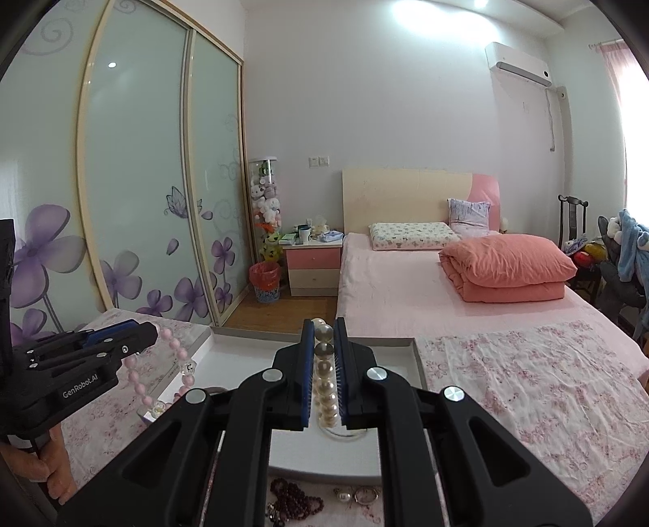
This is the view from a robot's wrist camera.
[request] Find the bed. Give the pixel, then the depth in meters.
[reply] [406, 292], 1.2 m
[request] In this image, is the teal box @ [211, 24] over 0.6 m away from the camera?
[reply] There isn't a teal box in this view.
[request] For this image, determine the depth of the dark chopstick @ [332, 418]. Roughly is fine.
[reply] I can't find the dark chopstick in this picture.
